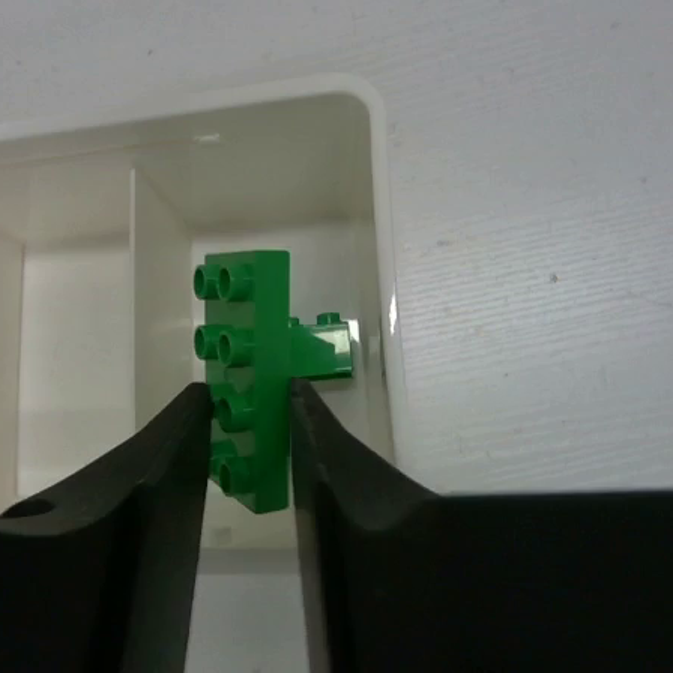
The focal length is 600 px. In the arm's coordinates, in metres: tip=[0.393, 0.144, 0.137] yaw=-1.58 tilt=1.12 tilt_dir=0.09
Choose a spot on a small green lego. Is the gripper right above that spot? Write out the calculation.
Small green lego: pixel (253, 346)
Where the gripper would land: (249, 393)
Offset right in the image ~ 0.004 m
Offset up in the image ~ 0.009 m
Image right, in the arm's axes = (cos(yaw), sin(yaw)) = (cos(-1.58), sin(-1.58)) = (-0.009, -1.000)
Image up, in the arm's axes = (-sin(yaw), cos(yaw)) = (1.000, -0.009)
Move = offset right * image right + offset up * image up = 0.004 * (-0.009, -1.000) + 0.009 * (1.000, -0.009) = (0.009, -0.004) m
Target = tip + move = (0.393, 0.144) + (0.009, -0.004) = (0.402, 0.140) m
Distance to move = sqrt(0.009**2 + (-0.004)**2) = 0.010 m
Lined up (within 0.02 m)? 0.010 < 0.02, so yes
